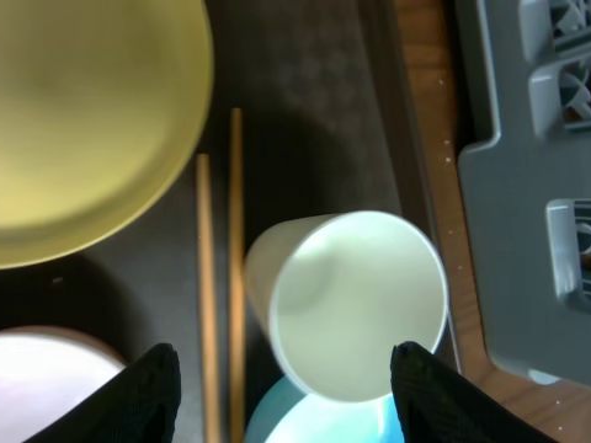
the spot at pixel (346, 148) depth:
9.4 inches
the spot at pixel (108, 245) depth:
7.6 inches
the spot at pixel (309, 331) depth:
8.0 inches
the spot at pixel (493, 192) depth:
9.9 inches
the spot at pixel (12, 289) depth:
7.1 inches
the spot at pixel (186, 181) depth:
8.1 inches
